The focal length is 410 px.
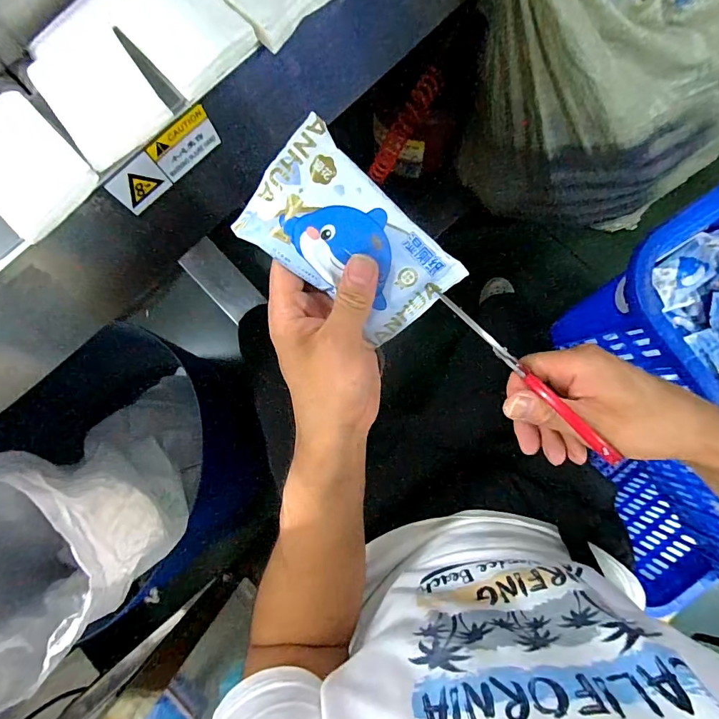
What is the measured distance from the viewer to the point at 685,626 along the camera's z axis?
870 mm

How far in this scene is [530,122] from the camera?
649mm

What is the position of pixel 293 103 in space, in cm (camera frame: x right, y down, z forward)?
(-6.6, -25.1, 40.4)

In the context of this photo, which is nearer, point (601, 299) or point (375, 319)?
point (375, 319)

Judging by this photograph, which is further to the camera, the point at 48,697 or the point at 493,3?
the point at 48,697

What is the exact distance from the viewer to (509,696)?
223 mm

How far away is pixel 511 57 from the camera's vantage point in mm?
567

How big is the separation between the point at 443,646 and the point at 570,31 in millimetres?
630

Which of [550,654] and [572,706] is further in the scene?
[550,654]

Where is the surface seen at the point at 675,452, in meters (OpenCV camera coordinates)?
(0.216, 0.063, 0.287)

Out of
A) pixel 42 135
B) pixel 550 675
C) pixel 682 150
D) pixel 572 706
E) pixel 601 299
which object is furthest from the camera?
pixel 682 150

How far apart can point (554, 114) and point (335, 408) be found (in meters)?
0.60

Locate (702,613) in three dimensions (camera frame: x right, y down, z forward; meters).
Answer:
(0.703, 0.522, 0.864)

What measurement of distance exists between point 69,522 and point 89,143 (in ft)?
1.33

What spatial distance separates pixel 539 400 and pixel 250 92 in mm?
358

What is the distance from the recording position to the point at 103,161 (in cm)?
31.3

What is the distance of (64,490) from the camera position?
0.49 meters

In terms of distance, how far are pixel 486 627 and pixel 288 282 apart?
275 millimetres

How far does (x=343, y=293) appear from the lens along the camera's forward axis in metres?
0.28

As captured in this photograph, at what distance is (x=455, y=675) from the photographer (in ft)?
0.81

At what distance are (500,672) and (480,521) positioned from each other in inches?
8.81

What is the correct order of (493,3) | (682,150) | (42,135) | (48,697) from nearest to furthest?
(42,135)
(493,3)
(682,150)
(48,697)

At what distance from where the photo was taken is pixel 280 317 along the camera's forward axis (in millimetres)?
282
